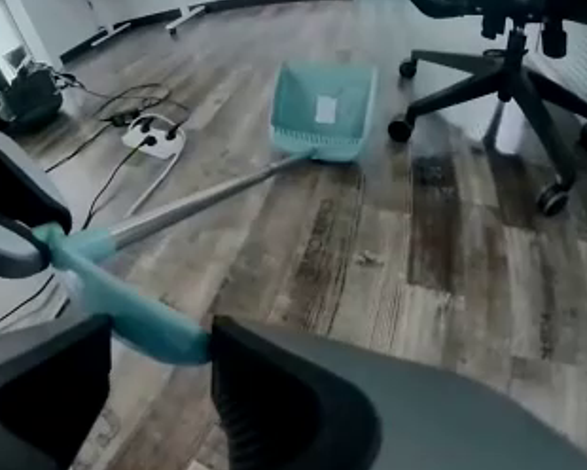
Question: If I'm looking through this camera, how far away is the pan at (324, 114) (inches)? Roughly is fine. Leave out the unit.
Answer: 28

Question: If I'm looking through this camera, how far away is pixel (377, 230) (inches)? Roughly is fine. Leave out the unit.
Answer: 24

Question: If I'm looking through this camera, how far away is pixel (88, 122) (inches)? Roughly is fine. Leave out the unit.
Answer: 37

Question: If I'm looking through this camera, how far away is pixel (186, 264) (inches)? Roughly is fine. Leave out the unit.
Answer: 22

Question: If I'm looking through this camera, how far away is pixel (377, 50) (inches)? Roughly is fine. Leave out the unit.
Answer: 46

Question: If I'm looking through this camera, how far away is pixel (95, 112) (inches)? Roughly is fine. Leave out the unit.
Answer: 39

